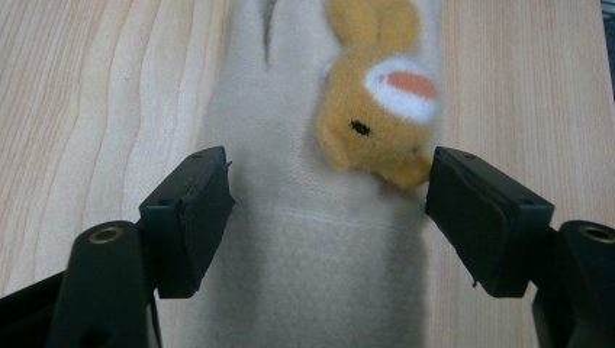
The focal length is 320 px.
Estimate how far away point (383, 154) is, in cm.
8.9
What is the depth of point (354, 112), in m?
0.085
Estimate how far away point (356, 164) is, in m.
0.093
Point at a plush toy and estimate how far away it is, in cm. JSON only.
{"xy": [379, 106], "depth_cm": 8.4}
